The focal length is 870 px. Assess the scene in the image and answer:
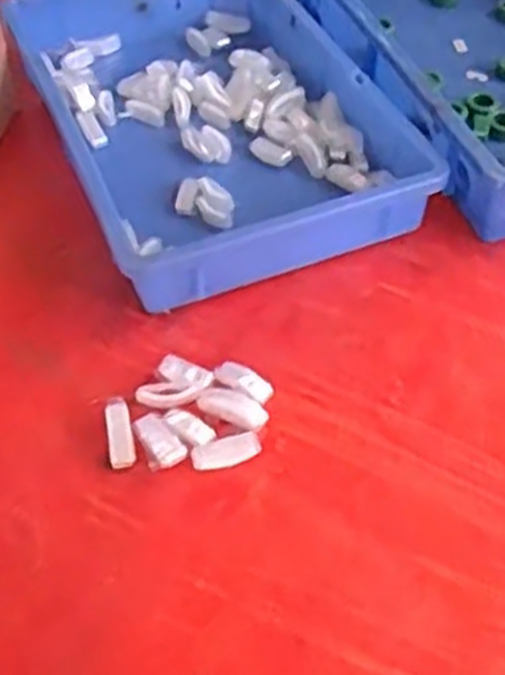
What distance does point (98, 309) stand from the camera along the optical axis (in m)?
0.61

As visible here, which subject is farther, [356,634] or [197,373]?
[197,373]

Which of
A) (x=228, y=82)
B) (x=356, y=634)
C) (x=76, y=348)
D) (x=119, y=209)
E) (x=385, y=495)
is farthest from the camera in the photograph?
(x=228, y=82)

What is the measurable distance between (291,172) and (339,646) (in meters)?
0.38

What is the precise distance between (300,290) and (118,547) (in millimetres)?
220

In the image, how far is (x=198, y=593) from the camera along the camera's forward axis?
0.48 metres

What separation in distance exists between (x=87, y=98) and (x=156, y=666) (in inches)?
18.59

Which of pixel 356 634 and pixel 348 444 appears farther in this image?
pixel 348 444

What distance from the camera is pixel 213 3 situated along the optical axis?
829 mm

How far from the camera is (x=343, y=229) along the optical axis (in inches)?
23.96

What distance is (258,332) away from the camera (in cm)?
59.2

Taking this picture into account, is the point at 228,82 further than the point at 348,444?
Yes

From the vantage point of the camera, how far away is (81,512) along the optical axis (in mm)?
510

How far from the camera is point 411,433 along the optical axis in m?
0.54

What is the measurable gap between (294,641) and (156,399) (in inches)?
6.53

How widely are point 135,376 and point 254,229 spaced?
0.399 feet

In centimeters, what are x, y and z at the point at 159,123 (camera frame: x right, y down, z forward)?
(-7.8, -18.1, 73.1)

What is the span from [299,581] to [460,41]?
570 mm

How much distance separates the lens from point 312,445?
0.54m

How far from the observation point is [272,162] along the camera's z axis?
698mm

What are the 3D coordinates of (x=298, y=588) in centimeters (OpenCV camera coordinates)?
(2.5, 13.3, 47.5)

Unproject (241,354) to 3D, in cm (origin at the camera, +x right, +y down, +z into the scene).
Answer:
(-0.7, 1.0, 58.3)

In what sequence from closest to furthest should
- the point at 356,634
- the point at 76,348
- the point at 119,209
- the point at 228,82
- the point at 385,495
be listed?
the point at 356,634 → the point at 385,495 → the point at 76,348 → the point at 119,209 → the point at 228,82
